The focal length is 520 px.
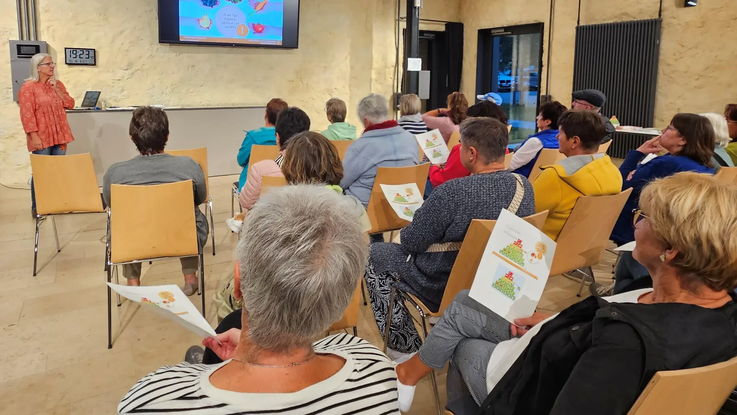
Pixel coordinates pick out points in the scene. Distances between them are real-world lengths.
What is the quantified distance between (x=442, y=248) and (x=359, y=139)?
1554 mm

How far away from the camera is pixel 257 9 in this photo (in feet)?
25.0

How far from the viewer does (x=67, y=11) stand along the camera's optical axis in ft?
21.1

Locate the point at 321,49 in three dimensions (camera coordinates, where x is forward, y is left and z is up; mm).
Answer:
(8398, 760, 2572)

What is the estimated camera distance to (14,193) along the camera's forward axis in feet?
19.8

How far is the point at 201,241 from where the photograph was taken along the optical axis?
3035 mm

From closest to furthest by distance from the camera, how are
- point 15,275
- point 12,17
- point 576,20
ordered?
1. point 15,275
2. point 12,17
3. point 576,20

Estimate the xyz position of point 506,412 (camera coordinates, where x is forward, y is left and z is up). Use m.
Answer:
(1.29, -0.35, -0.51)

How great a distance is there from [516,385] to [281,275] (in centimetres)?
71

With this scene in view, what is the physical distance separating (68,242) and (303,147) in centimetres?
296

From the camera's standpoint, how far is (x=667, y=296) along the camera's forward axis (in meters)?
1.28

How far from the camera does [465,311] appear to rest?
175cm

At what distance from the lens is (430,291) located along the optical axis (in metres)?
2.18

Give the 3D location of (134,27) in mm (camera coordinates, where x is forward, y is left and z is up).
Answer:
(6910, 3127, 2406)

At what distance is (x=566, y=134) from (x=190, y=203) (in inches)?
82.9

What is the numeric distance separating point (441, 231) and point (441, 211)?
85 mm

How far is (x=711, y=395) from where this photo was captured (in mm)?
1052

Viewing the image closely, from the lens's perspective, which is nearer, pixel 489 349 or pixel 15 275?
pixel 489 349

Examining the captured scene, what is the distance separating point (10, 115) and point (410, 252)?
6.29 meters

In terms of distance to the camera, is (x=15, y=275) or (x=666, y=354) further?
(x=15, y=275)

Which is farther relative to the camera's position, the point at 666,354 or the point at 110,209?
the point at 110,209

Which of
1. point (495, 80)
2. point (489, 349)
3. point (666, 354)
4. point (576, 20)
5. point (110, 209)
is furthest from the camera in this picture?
point (495, 80)

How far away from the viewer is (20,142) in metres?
6.46
